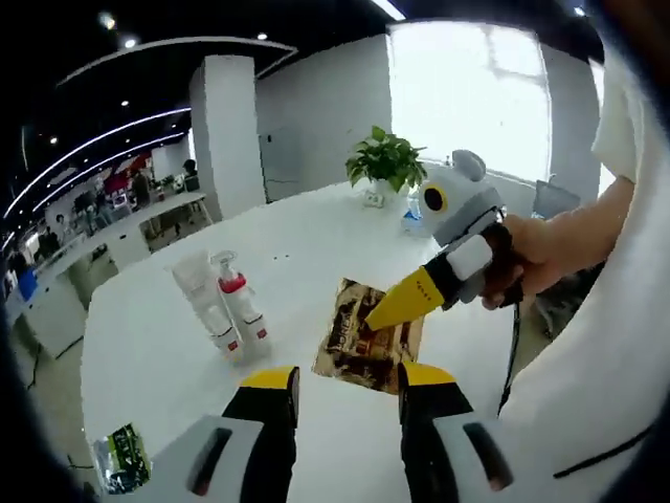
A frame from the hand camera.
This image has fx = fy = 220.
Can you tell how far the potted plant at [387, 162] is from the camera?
Around 865 millimetres
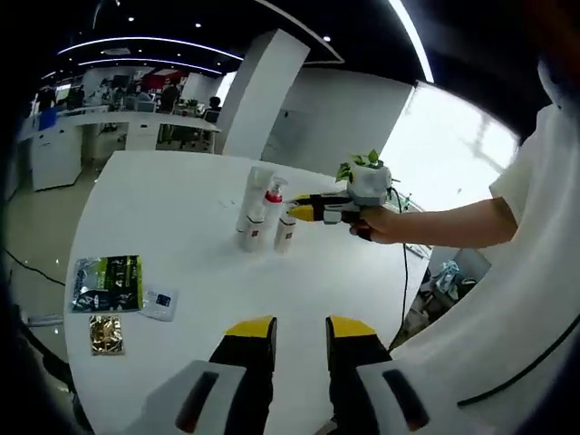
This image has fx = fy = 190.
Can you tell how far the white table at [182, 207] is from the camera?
Around 454 millimetres
